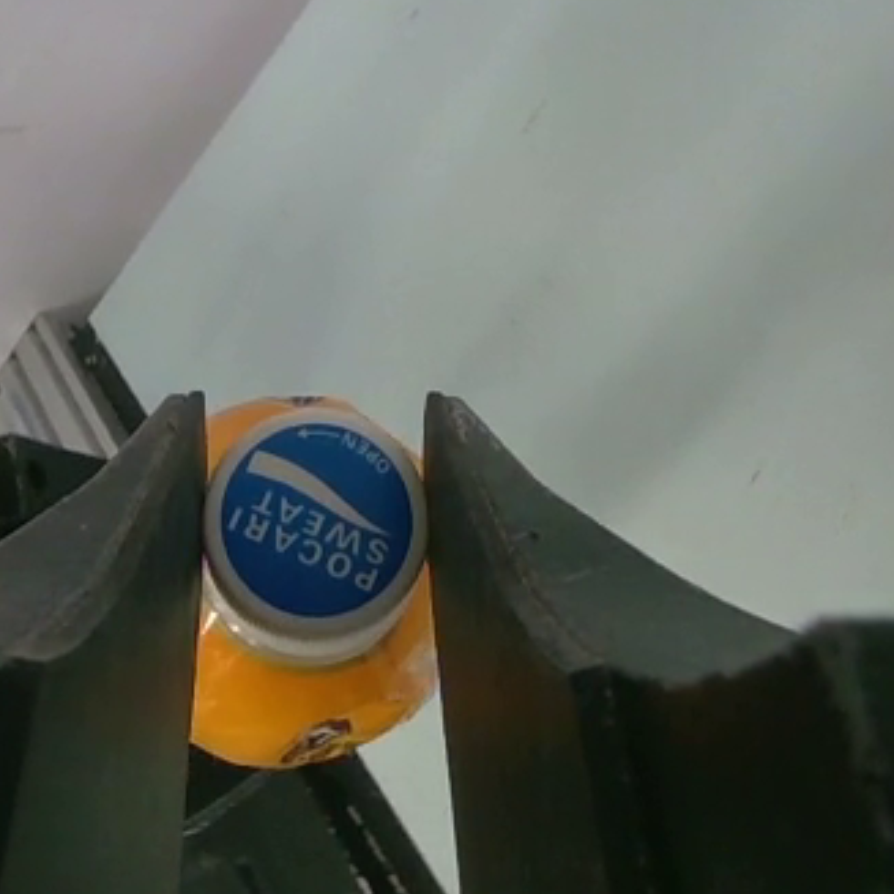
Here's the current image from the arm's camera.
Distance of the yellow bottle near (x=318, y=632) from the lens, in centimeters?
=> 12.3cm
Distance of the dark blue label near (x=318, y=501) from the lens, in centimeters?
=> 12.9cm
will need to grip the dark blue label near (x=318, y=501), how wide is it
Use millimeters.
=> 23mm
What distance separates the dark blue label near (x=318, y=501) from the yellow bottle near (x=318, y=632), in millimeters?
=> 15mm
